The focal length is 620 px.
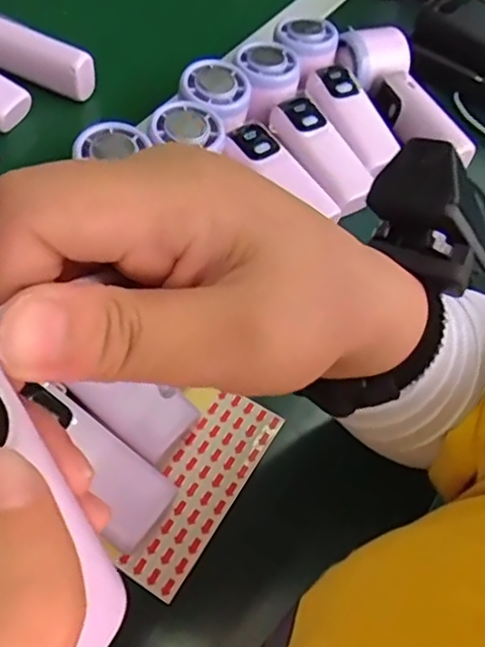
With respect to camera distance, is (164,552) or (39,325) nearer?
(39,325)

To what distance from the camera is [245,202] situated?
138mm

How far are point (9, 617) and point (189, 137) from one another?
0.383m

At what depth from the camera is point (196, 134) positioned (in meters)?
0.432

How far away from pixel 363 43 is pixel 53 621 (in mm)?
525

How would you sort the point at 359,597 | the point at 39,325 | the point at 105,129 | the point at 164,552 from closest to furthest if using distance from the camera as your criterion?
the point at 39,325
the point at 359,597
the point at 164,552
the point at 105,129

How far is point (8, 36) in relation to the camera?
0.504 metres

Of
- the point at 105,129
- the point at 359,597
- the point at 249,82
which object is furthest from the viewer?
the point at 249,82

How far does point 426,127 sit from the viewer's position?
0.500 metres

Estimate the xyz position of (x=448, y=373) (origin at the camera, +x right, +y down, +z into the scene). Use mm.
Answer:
(86, 21, 258)

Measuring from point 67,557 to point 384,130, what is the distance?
46.5 cm

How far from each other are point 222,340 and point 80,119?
0.477 metres

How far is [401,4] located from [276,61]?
0.290m

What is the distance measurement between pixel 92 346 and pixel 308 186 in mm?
358

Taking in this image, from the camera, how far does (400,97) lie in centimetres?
50.8

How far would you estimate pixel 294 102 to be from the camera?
1.612 feet

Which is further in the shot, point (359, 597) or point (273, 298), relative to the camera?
point (359, 597)

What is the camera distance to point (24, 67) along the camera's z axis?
516 millimetres

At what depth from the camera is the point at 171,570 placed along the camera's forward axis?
12.91 inches

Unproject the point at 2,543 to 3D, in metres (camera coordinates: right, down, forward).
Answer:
(-0.036, 0.033, 0.094)

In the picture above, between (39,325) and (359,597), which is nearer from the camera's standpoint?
(39,325)

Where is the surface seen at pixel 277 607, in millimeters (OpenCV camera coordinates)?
(26, 211, 468)

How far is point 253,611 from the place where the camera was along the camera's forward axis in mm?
473
